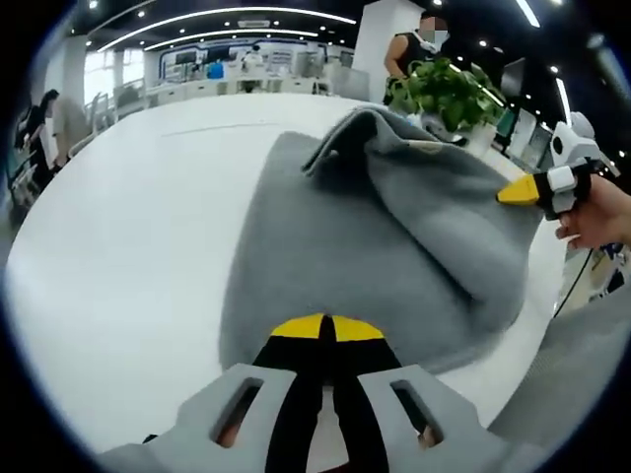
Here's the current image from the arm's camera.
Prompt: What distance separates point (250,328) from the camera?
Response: ~10.6 centimeters

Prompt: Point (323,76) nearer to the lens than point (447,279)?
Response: No

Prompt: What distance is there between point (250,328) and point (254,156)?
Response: ~24.2 centimeters

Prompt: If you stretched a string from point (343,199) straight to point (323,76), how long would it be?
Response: ~336.5 centimeters

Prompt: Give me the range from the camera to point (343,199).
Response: ~20.4 centimeters

